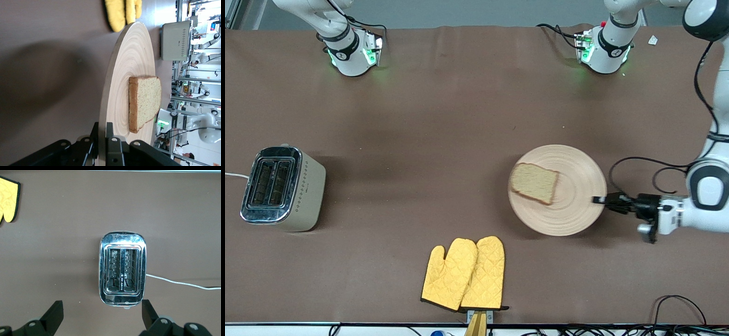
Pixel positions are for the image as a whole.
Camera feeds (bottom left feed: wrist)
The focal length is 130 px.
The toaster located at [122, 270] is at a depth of 42.6 centimetres.
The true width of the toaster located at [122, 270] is 15.2 centimetres.
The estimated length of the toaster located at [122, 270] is 24.5 centimetres.
